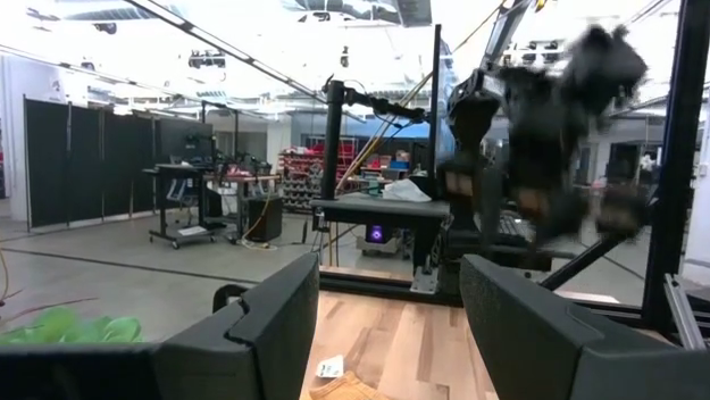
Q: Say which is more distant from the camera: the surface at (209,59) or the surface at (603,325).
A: the surface at (209,59)
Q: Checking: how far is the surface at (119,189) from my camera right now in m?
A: ~4.93 m
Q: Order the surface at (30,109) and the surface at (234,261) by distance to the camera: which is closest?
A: the surface at (234,261)
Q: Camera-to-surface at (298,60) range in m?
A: ~5.11 m
